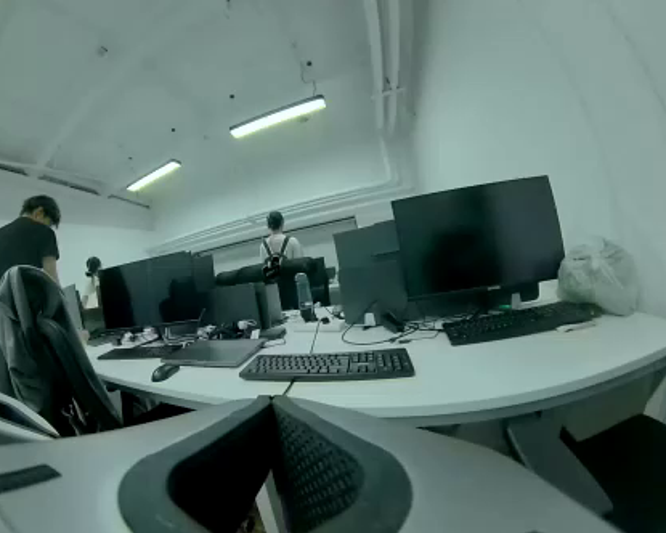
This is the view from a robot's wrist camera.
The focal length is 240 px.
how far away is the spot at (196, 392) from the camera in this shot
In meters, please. Around 0.509m
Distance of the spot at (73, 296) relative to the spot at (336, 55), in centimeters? Around 375.8cm
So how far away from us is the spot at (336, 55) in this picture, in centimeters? Around 252.3cm
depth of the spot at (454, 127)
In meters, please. Around 1.984m
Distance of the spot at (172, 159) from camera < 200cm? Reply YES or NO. NO
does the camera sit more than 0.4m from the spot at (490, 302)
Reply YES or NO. YES
